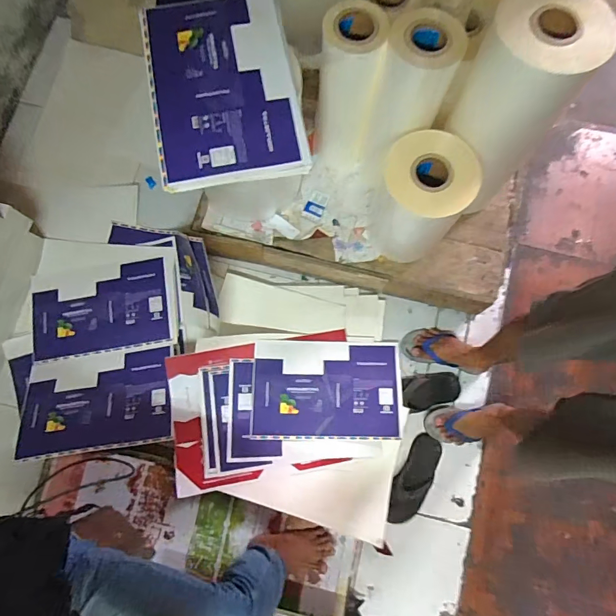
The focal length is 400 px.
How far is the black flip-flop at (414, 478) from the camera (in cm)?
115.7
